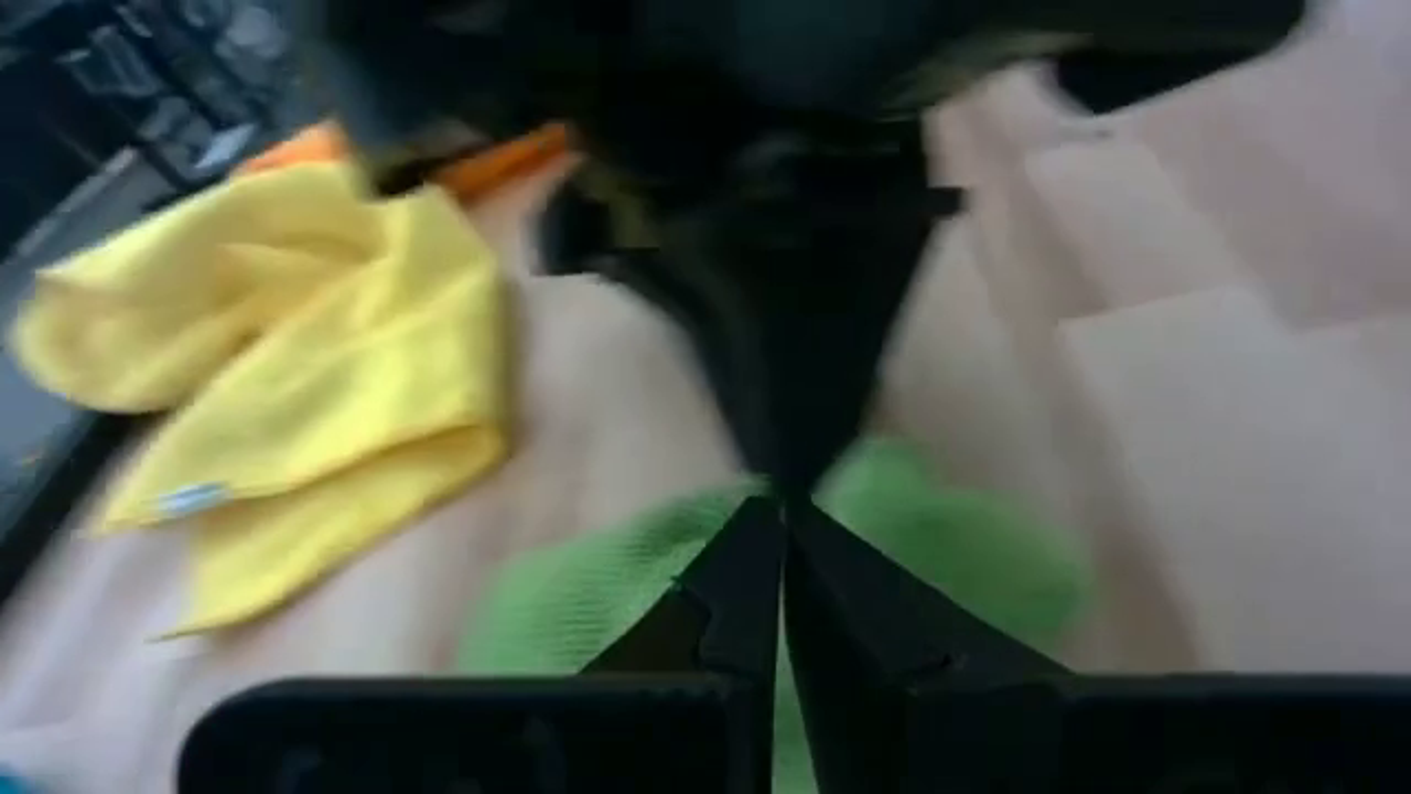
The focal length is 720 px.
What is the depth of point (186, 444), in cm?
26.0
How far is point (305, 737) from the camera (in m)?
0.035
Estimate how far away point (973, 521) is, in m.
0.148
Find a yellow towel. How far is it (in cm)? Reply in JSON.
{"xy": [287, 312], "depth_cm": 31.5}
